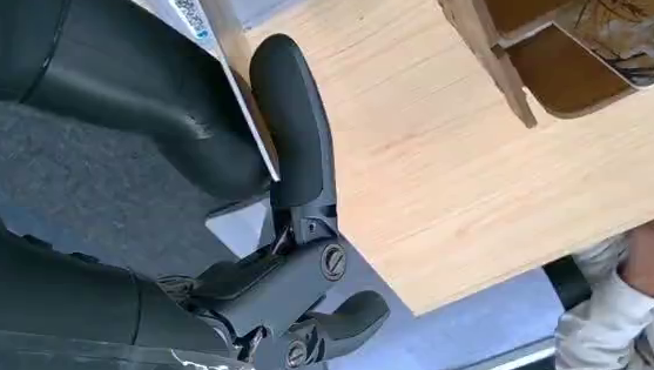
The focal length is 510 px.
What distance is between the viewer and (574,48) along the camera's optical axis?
7.38 inches

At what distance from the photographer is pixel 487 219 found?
1.603 feet

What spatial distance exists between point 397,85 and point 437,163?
3.82 inches

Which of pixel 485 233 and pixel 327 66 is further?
pixel 485 233

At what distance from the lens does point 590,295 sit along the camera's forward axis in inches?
34.54

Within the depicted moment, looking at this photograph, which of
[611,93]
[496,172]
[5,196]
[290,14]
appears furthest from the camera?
[5,196]

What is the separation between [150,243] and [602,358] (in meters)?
1.259

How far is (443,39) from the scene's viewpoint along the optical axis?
314mm

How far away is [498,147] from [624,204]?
20.6cm

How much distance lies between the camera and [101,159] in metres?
1.284

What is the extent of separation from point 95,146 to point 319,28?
1118 millimetres

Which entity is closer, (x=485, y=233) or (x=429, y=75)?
(x=429, y=75)

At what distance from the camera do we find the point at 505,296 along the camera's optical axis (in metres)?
2.403

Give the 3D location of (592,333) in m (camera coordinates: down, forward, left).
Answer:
(0.243, 0.862, -0.436)

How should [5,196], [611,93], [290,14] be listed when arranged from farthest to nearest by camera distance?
[5,196], [290,14], [611,93]

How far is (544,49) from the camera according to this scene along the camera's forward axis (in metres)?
0.195

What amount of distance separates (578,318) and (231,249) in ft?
3.478

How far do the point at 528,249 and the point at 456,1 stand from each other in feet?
1.391

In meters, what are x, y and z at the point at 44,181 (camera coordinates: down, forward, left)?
(-0.010, 1.299, 0.750)

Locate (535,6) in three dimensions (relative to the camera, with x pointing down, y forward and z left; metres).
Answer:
(-0.058, 0.165, -0.067)

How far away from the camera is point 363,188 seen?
1.343 feet

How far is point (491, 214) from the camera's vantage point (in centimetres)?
48.3

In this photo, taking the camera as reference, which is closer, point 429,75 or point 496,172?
point 429,75
